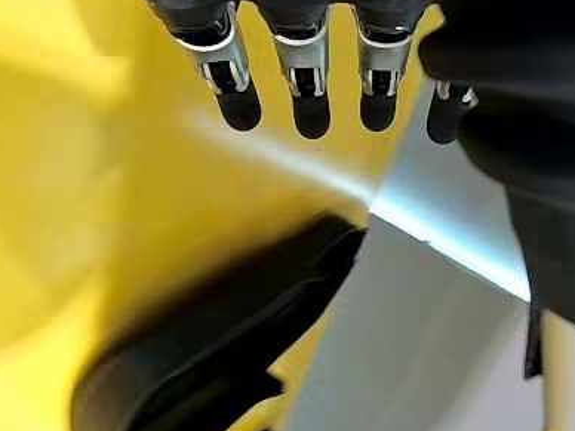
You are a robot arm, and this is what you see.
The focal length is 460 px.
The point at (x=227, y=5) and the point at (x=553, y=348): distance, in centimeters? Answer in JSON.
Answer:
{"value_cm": 10.9}
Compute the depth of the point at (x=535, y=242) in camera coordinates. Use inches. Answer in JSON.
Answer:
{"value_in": 2.4}
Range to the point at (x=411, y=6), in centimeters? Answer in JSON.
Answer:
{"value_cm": 10.1}
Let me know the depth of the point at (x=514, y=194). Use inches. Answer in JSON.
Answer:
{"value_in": 2.4}
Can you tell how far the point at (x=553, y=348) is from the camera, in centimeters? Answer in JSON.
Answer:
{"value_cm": 6.8}
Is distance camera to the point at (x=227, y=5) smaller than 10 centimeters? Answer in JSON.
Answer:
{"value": false}
